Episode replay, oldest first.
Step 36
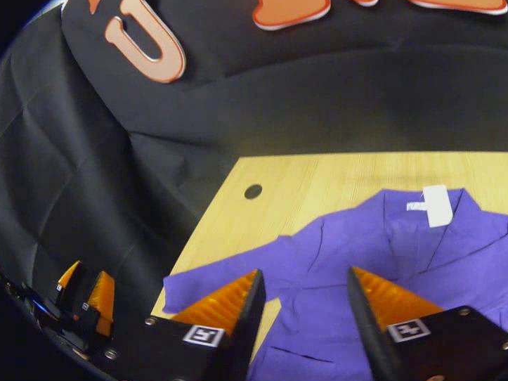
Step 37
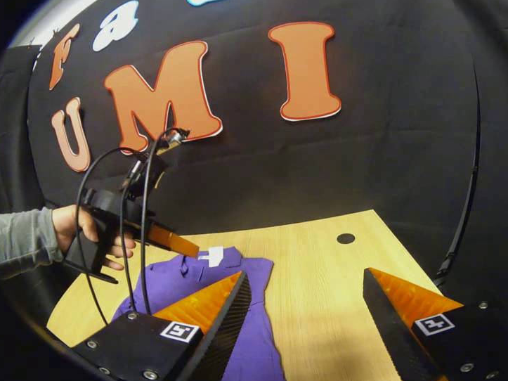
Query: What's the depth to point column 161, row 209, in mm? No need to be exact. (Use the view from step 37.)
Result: roughly 773 millimetres
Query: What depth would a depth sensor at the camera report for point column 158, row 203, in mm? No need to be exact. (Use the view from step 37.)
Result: roughly 759 millimetres
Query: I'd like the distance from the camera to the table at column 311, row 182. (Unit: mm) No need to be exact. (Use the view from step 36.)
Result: roughly 535 millimetres
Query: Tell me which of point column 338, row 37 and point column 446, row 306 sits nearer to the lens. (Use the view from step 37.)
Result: point column 446, row 306
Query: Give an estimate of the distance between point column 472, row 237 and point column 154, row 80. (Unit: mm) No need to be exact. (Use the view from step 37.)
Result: roughly 1220 millimetres
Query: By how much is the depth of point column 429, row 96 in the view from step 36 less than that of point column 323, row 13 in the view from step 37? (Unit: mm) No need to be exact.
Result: 122 millimetres
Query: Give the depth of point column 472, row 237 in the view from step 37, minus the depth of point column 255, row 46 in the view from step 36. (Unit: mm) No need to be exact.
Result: 212 millimetres
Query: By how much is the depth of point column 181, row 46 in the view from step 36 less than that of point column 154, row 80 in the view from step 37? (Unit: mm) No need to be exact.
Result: 166 millimetres
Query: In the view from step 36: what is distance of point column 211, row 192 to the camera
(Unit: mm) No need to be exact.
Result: roughly 926 millimetres
